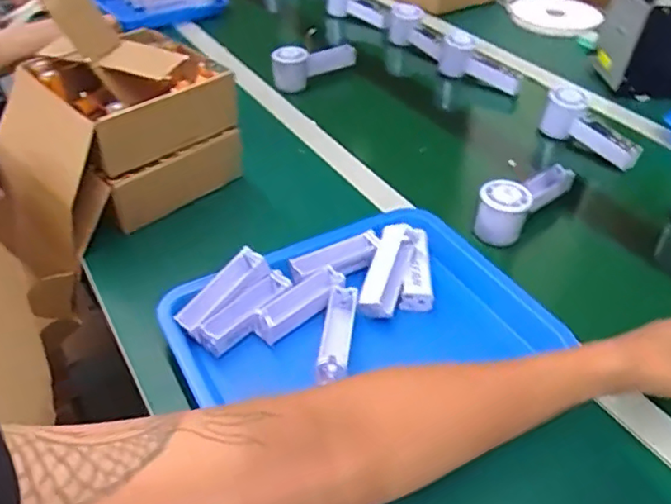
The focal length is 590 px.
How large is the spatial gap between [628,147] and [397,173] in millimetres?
501

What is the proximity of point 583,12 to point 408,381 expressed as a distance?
4.163ft

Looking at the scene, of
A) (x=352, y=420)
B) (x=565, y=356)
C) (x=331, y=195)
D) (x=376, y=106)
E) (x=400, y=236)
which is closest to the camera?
(x=352, y=420)

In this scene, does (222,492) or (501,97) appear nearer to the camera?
(222,492)

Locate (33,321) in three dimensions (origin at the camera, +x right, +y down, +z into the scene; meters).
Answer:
(-0.355, 0.082, 0.677)

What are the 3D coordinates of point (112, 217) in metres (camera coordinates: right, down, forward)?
(-0.265, -0.041, 0.689)

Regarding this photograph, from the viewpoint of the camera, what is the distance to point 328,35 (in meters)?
1.300

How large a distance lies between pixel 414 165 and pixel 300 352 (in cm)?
73.6

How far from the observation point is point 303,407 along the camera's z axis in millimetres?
347

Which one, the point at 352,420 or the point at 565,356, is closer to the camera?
the point at 352,420

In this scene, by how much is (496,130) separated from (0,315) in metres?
0.869

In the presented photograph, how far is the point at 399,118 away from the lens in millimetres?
1168

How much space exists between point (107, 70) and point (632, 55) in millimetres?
815

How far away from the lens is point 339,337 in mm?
582

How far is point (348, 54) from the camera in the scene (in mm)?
1072

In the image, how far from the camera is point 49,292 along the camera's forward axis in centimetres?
67.4

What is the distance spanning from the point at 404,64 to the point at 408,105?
180mm

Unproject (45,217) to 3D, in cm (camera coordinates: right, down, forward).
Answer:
(-35.2, -4.2, 70.0)

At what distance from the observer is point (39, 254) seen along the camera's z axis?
29.46 inches

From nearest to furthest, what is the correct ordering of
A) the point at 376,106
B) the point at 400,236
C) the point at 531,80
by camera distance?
the point at 400,236 → the point at 531,80 → the point at 376,106

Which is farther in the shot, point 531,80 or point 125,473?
point 531,80

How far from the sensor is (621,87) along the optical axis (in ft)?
3.348

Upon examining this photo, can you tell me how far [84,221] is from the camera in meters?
0.671
